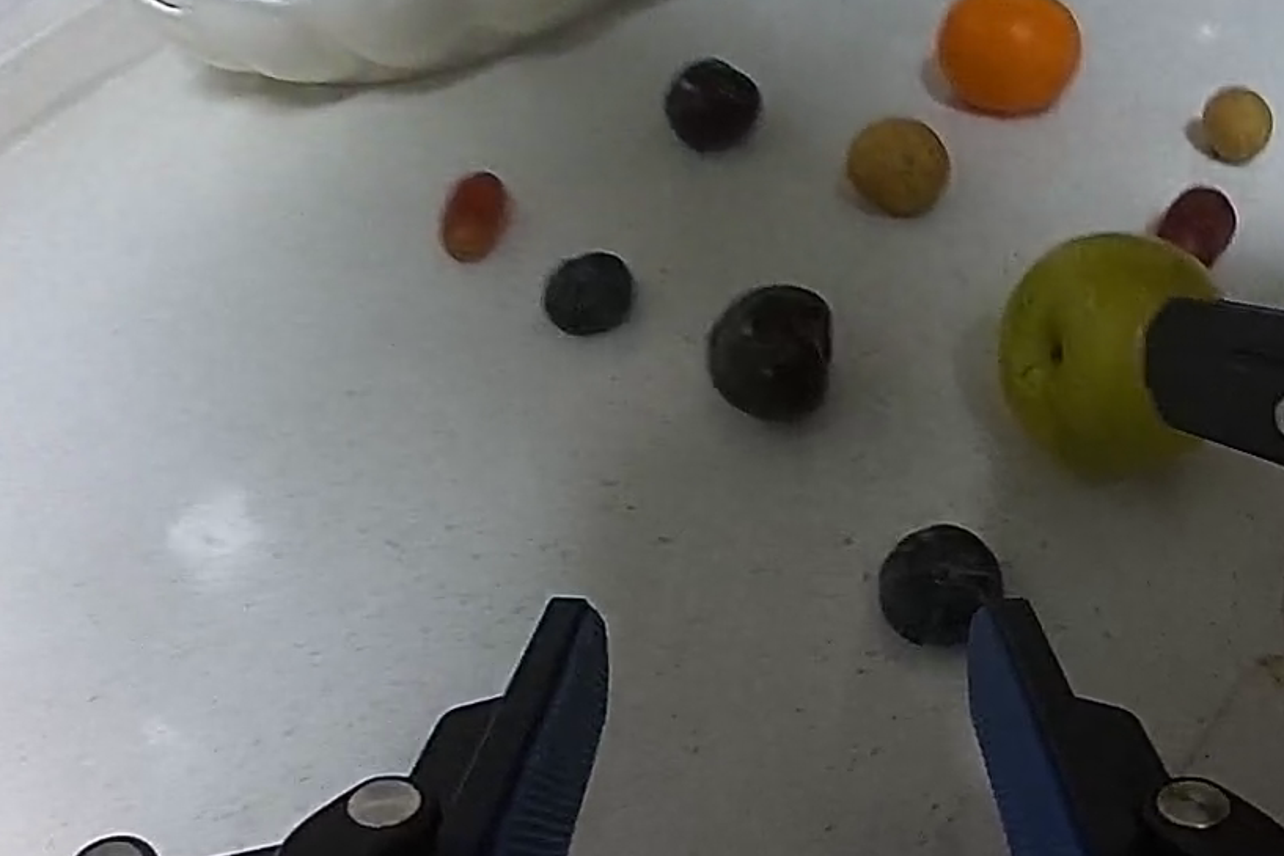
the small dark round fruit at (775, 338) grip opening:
2.6 cm
